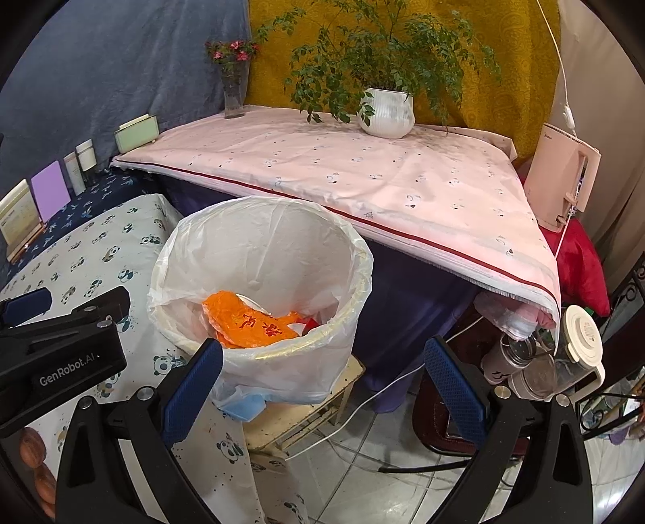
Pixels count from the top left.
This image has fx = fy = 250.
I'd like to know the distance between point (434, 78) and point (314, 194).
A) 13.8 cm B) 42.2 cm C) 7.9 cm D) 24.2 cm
B

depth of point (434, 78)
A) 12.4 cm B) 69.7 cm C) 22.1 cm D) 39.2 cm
D

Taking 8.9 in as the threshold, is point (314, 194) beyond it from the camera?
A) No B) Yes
B

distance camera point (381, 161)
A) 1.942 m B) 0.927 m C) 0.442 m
C

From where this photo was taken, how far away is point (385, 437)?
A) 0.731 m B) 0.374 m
A

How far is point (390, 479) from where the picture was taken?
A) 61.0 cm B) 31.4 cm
A

